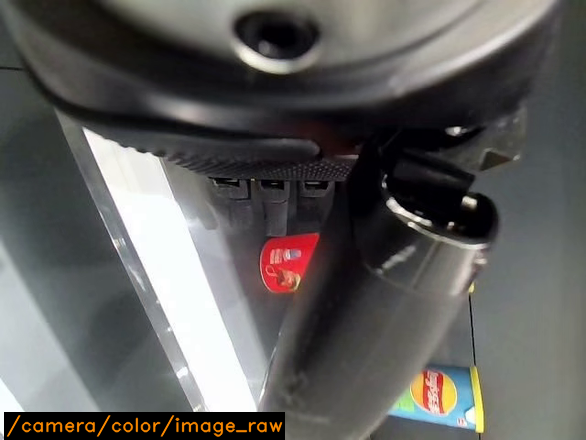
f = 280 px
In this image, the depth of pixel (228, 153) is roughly 6.5cm.
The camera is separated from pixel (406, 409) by 31.3cm.
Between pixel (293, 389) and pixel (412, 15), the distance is 8.3cm.
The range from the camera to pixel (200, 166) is 7.6cm.
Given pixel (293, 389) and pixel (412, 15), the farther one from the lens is pixel (293, 389).
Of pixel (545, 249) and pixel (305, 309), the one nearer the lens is pixel (305, 309).
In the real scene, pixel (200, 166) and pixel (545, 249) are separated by 41.3cm, point to point.
